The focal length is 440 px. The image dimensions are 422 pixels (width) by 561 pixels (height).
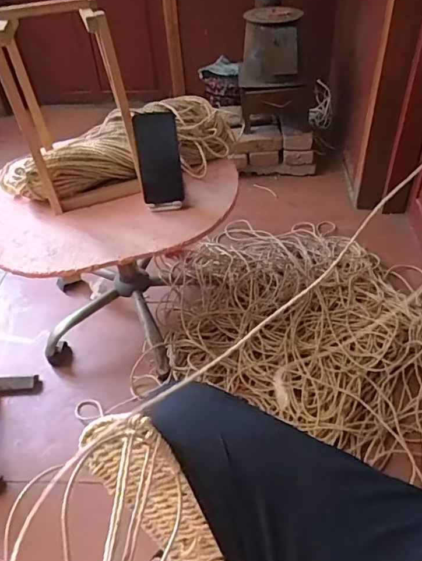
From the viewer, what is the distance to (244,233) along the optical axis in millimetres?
1380

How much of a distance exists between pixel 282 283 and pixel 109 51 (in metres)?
0.68

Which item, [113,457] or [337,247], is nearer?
[113,457]

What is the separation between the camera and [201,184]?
879mm

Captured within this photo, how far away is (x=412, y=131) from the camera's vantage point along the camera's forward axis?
1240 millimetres

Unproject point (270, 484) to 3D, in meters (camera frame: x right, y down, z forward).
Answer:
(0.057, 0.191, 0.425)

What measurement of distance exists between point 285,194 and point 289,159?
14.0 centimetres

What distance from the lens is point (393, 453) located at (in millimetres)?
861

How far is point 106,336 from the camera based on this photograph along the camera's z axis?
3.694 ft

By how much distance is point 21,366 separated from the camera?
1.10m

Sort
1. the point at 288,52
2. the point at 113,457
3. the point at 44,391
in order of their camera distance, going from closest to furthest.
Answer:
the point at 113,457 → the point at 44,391 → the point at 288,52

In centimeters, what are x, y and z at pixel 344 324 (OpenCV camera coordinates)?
(31.1, 10.1, 101.5)

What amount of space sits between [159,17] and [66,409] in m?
1.52

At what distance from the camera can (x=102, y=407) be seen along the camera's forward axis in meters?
1.00

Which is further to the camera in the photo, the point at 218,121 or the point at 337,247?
the point at 337,247

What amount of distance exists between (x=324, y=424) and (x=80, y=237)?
0.58m

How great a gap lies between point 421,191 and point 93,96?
1551 millimetres

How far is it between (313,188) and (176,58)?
2.717ft

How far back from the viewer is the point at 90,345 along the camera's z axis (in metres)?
1.11

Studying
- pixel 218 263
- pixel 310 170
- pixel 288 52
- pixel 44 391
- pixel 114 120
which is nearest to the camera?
pixel 114 120

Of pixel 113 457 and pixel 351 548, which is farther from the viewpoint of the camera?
pixel 113 457

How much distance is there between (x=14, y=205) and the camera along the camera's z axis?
0.89m

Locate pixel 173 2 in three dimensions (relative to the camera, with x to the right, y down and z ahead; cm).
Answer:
(-14.3, -107.8, 164.1)
